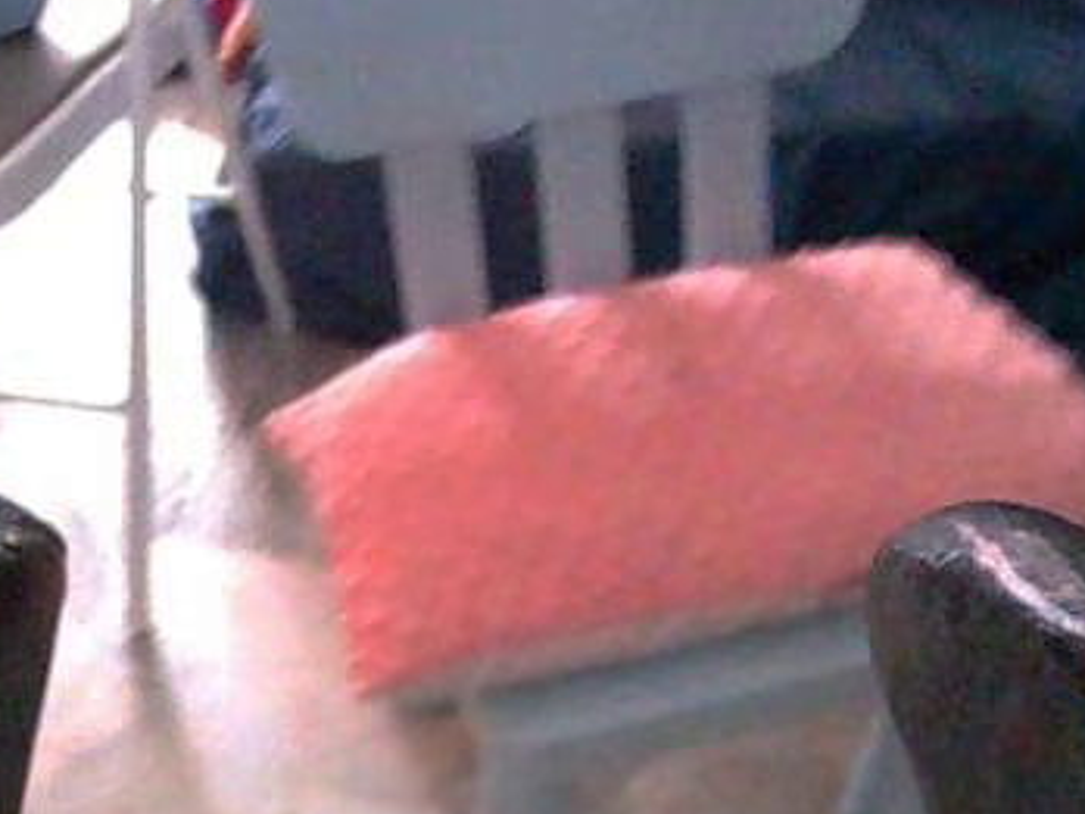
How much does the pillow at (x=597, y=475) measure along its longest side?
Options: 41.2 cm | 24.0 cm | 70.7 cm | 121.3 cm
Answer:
41.2 cm
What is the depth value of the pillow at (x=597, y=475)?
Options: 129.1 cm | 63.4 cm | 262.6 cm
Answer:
63.4 cm
